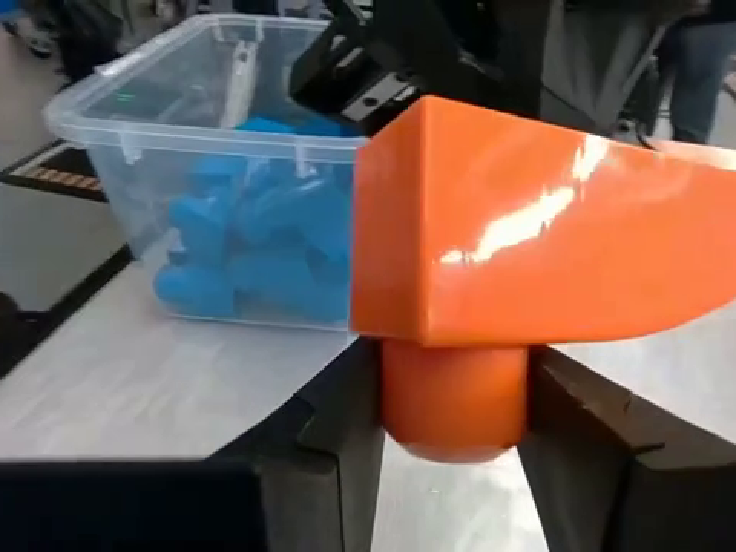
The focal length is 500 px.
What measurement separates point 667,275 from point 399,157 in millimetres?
52

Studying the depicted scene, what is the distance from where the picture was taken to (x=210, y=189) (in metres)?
0.28

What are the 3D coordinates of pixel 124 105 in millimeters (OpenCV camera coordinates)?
(-153, -108, 318)

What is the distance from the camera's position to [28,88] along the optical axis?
9.292ft

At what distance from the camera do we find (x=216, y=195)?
282mm

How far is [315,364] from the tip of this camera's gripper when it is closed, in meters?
0.23

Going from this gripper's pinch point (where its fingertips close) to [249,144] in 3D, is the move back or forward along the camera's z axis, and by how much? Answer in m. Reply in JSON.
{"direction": "forward", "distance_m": 0.136}

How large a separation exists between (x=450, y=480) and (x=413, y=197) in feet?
0.76

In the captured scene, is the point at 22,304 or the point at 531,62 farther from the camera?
the point at 22,304

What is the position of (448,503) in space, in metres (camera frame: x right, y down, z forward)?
(0.042, 0.120, 0.258)

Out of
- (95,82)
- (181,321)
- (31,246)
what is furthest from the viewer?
(31,246)

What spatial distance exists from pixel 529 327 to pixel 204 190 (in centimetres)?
23.9

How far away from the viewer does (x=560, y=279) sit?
79 mm

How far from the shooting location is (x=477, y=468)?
0.27m

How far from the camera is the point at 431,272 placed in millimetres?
75

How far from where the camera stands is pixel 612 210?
0.08m

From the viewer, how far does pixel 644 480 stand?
0.05 m

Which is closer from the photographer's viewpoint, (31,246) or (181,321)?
(181,321)

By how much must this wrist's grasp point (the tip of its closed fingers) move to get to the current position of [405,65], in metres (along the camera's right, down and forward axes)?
(-0.004, -0.086, 0.050)

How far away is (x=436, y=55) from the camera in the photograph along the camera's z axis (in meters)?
0.14

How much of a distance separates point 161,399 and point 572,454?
28.5cm

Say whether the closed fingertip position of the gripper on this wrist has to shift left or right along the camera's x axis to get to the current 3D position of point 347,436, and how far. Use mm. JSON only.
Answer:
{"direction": "left", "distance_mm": 19}

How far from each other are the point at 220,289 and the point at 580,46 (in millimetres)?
269

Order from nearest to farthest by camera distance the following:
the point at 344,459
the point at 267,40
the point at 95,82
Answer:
the point at 344,459 → the point at 95,82 → the point at 267,40

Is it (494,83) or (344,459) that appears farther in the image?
(494,83)

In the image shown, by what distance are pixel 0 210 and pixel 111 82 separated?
199.2 cm

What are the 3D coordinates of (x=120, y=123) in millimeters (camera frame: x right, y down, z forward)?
(-124, -76, 253)
